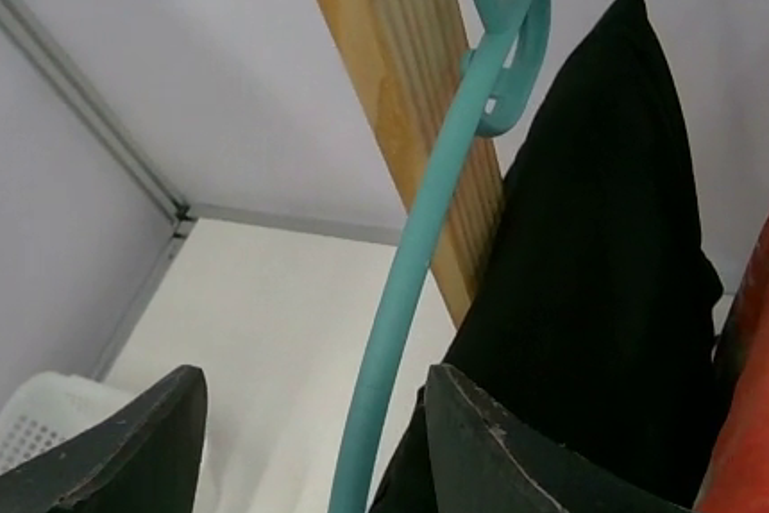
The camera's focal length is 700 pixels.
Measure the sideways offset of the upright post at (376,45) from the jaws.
right: 1.6 cm
